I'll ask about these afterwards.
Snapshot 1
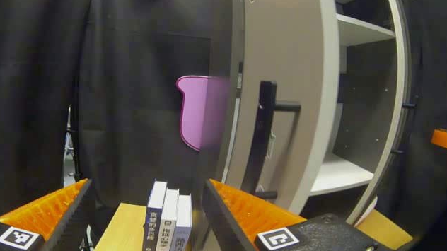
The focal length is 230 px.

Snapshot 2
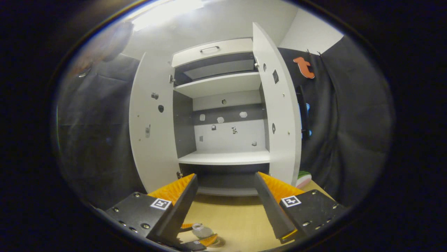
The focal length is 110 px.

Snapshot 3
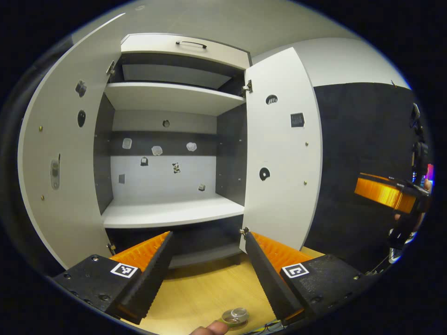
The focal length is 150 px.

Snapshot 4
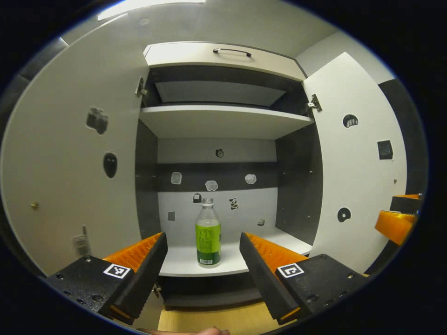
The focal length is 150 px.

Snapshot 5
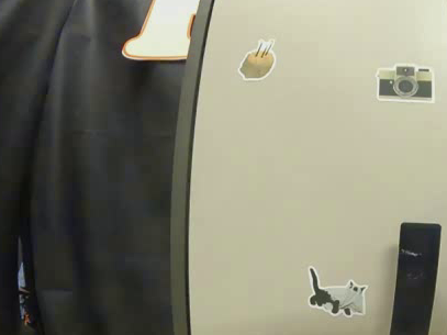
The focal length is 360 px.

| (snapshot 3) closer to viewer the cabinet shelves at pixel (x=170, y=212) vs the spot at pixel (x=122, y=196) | The cabinet shelves at pixel (x=170, y=212). |
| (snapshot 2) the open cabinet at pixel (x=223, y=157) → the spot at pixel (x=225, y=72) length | 26 inches. |
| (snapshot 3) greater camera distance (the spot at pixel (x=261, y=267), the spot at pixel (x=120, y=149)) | The spot at pixel (x=120, y=149). |
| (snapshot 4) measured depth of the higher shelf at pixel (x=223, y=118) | 15 inches. |
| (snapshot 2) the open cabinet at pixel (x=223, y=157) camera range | 25 inches. |
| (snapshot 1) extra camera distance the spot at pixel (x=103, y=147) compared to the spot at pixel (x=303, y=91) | 19 inches. |
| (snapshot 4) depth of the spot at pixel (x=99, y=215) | 5 inches. |
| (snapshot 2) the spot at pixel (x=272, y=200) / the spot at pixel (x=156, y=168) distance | 19 inches. |
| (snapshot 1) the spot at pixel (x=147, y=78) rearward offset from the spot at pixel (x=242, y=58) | 12 inches. |
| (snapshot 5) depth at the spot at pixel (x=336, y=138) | 11 inches. |
